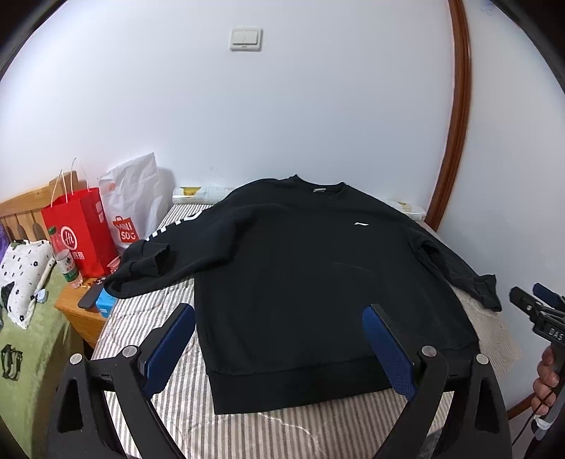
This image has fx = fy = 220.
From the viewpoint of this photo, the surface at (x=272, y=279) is 15.3 inches away.
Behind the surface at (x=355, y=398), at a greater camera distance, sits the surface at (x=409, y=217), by 19.3 inches.
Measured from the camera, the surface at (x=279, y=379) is 9.3 inches away.
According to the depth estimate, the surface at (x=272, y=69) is 18.9 inches from the camera.
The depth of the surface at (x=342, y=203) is 26.0 inches.
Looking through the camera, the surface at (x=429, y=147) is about 25.2 inches away.
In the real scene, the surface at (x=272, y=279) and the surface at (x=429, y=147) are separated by 30.9 inches, point to point.
